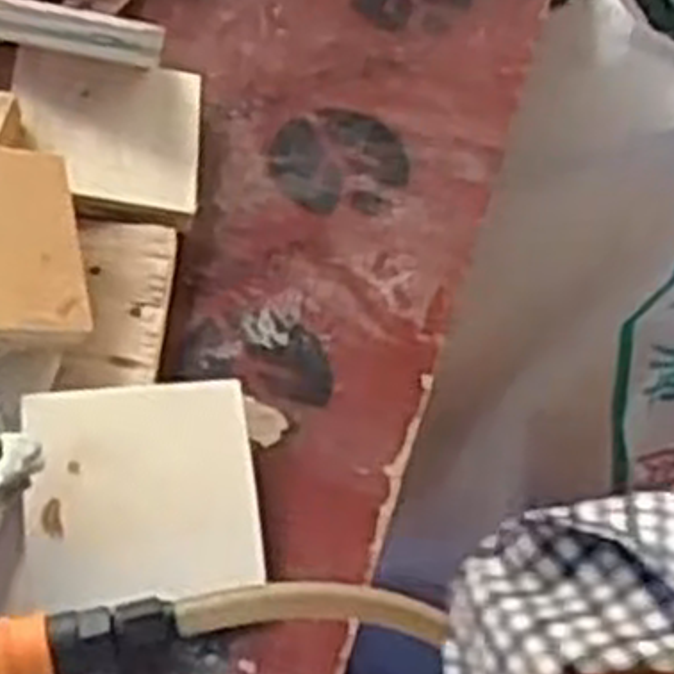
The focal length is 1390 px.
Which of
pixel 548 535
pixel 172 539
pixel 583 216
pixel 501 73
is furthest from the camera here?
pixel 583 216

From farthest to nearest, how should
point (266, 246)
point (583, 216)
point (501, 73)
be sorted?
point (583, 216) > point (501, 73) > point (266, 246)

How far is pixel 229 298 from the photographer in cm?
62.9

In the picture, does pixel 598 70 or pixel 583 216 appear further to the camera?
pixel 583 216

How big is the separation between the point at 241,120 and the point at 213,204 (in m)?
0.06

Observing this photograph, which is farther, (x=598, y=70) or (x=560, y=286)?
(x=560, y=286)

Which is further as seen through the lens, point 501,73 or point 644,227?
point 644,227

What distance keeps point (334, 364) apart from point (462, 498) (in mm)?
412

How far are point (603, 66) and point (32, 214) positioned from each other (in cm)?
35.7

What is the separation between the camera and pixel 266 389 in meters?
0.61

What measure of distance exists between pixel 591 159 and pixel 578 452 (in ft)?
0.69

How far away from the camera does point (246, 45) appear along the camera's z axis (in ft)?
2.35

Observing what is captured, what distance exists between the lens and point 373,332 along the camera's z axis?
2.056 ft

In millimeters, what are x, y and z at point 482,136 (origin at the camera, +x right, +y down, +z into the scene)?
(74, -102, 704)

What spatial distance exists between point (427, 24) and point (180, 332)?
0.23m

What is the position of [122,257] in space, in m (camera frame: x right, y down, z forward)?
(-0.096, -0.035, 0.614)

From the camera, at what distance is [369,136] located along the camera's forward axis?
0.69 metres

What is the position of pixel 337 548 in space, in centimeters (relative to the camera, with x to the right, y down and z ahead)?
(0.0, 8.4, 57.2)

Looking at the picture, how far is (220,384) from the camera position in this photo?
58.0cm

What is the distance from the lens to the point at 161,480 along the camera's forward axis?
0.56 meters

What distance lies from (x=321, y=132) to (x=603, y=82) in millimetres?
185

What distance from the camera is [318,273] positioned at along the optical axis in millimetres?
641

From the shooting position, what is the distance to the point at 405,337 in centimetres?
63.0
